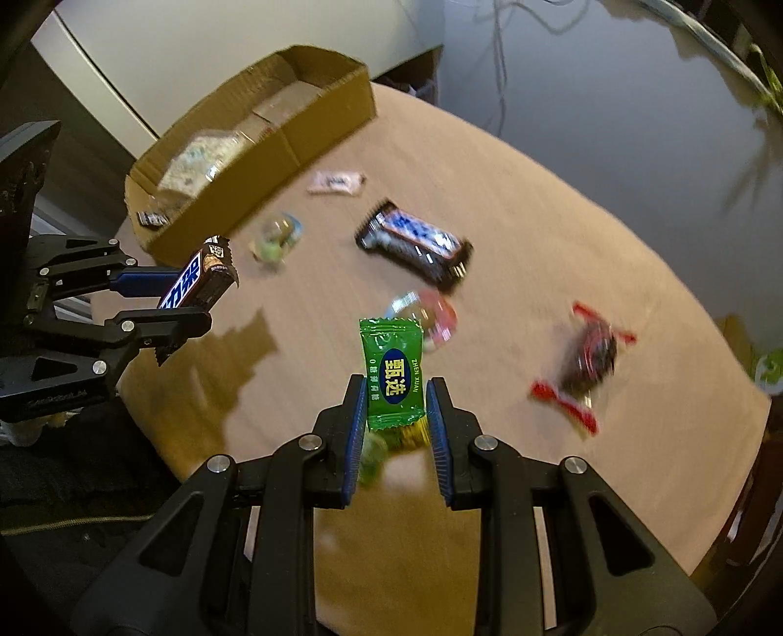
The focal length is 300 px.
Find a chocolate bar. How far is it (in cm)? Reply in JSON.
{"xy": [436, 252], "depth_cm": 19.8}
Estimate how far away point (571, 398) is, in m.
0.167
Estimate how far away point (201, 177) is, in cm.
22.8
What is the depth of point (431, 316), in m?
0.204
